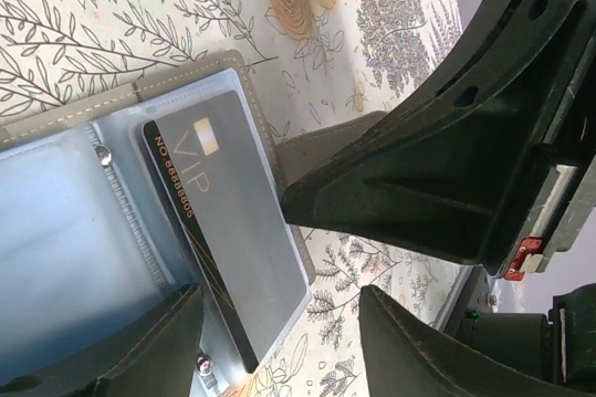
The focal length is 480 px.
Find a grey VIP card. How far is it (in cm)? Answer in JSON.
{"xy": [212, 148], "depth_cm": 15.5}
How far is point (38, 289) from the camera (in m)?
0.11
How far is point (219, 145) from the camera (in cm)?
15.9
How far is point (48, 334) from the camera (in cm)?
11.2
